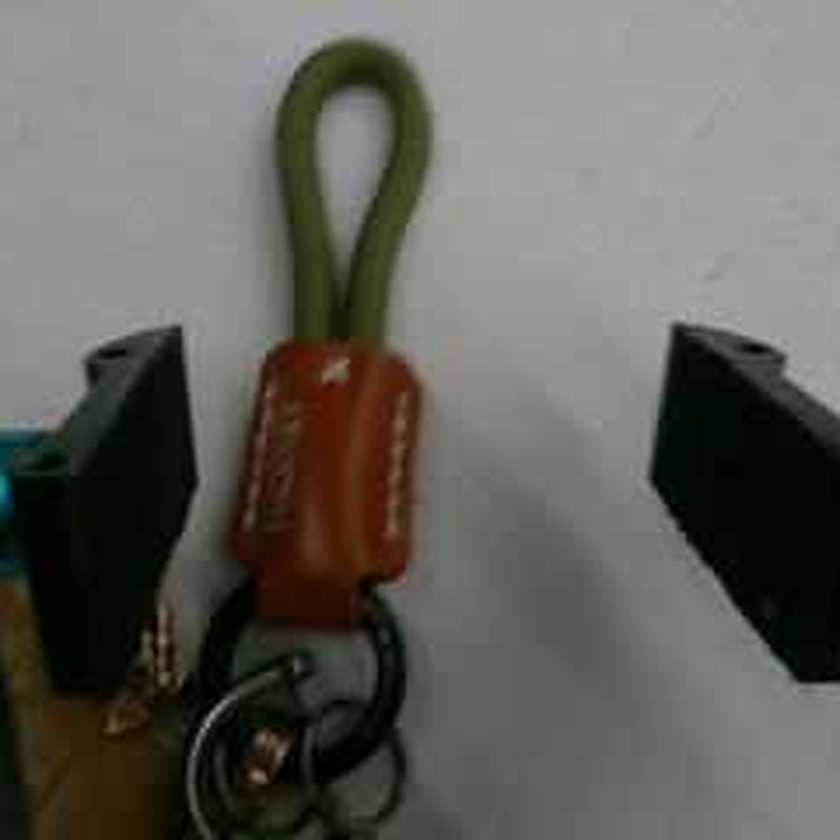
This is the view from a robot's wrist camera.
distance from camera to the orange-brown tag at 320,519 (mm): 99
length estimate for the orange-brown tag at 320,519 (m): 0.038
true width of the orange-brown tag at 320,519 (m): 0.023
